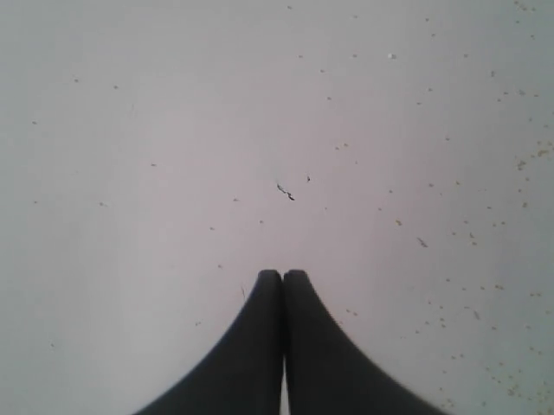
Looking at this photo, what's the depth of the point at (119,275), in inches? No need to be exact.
11 in
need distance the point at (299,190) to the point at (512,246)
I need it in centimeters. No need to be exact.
13 cm
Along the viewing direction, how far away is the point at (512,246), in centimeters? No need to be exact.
26 cm
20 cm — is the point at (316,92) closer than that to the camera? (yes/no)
No
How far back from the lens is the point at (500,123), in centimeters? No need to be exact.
26 cm
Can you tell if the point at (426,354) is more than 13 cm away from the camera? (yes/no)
Yes
